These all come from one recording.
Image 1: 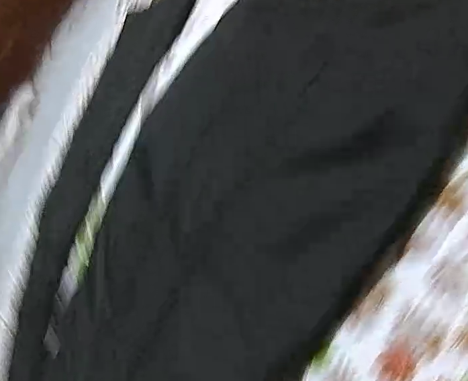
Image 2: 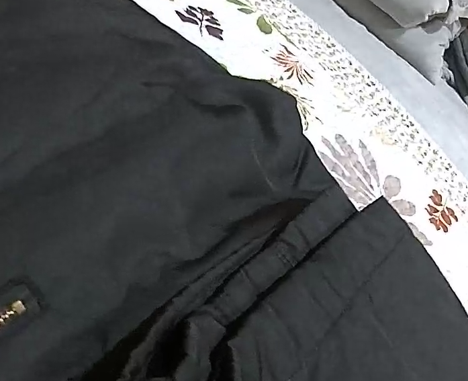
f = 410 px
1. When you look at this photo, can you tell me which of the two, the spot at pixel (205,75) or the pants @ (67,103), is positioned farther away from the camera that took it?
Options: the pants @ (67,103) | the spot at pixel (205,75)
the spot at pixel (205,75)
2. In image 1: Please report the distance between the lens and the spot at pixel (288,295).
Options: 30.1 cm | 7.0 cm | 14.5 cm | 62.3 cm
14.5 cm
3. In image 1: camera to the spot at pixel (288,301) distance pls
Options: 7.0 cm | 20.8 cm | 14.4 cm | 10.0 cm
14.4 cm
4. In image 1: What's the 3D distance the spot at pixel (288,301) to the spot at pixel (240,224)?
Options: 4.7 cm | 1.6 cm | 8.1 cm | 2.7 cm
4.7 cm
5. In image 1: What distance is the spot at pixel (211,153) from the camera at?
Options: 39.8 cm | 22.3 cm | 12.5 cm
22.3 cm
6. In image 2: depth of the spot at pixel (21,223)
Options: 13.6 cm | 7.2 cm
13.6 cm
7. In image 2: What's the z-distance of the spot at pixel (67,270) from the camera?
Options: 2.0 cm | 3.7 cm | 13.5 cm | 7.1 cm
13.5 cm
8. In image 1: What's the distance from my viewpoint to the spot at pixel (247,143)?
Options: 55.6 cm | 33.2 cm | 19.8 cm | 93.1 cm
19.8 cm
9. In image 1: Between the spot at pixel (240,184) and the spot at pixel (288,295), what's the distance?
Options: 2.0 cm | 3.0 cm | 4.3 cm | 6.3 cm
6.3 cm
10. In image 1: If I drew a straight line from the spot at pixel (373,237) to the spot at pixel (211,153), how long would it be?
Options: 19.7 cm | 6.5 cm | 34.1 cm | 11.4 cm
11.4 cm
